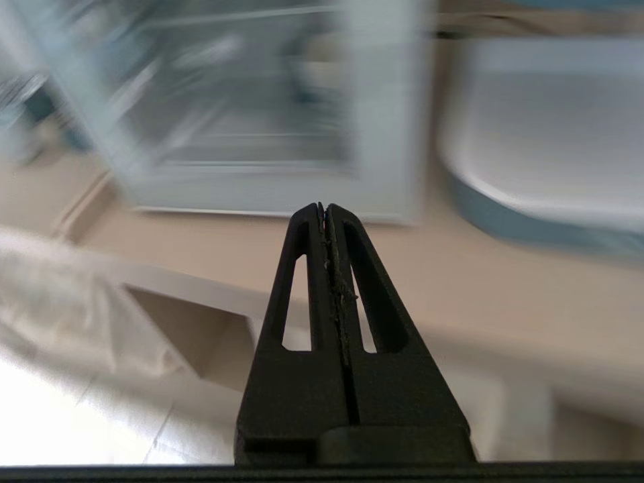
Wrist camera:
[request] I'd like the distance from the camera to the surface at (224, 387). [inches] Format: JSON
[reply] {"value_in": 37.3}
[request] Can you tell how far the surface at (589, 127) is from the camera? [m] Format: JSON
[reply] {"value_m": 0.587}
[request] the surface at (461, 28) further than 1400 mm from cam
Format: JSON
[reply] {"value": false}
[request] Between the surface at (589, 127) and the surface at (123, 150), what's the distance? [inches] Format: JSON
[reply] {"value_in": 24.0}
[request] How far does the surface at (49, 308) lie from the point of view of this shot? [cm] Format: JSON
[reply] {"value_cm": 110.1}
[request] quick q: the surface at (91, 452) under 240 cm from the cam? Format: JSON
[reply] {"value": true}
